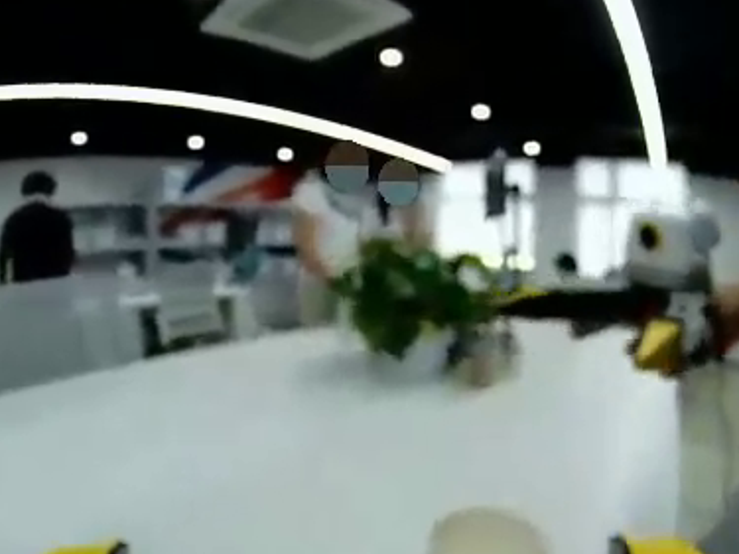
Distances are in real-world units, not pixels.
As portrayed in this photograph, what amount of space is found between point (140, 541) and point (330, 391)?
1.715 feet

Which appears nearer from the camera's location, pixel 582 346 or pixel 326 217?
pixel 582 346

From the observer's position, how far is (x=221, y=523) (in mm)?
353

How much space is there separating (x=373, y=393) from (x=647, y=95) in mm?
3505

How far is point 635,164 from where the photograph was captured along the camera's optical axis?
4.748m

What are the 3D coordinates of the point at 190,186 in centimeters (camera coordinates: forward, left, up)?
(532.0, 240.4, 133.4)

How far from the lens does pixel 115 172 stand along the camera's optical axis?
453.3 centimetres

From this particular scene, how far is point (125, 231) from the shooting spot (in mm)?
4573

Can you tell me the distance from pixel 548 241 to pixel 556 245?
0.127 meters

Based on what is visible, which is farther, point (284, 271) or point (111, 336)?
point (284, 271)

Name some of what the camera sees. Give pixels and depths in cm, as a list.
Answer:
- potted green plant (412, 298): 80.8 cm
- white table (272, 456): 51.5 cm

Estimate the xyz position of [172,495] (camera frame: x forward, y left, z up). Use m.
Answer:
(0.394, 0.228, -0.241)

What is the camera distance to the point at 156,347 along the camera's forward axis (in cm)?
263.6

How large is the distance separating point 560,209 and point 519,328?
4569 millimetres

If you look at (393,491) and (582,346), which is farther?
(582,346)

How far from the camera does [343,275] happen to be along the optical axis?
0.919 meters

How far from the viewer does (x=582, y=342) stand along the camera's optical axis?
53.97 inches

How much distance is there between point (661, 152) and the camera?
3970mm
